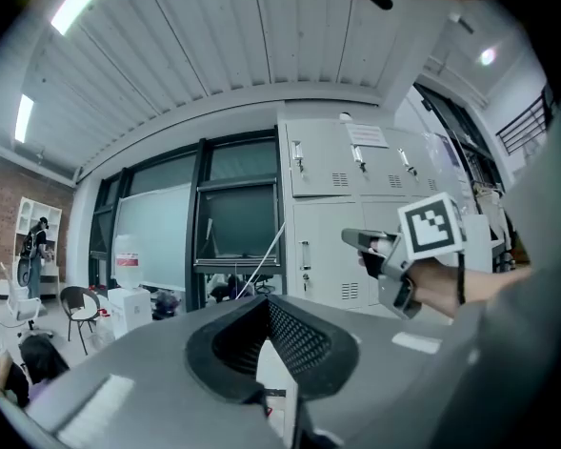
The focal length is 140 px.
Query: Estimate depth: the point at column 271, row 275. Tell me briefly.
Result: Roughly 1.33 meters from the viewpoint.
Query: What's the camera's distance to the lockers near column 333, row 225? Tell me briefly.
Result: Somewhere near 0.55 meters.
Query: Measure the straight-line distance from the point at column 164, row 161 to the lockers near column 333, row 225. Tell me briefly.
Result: Around 2.38 meters, point to point.
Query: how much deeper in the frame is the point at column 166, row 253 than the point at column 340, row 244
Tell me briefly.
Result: Around 0.80 meters, I think.
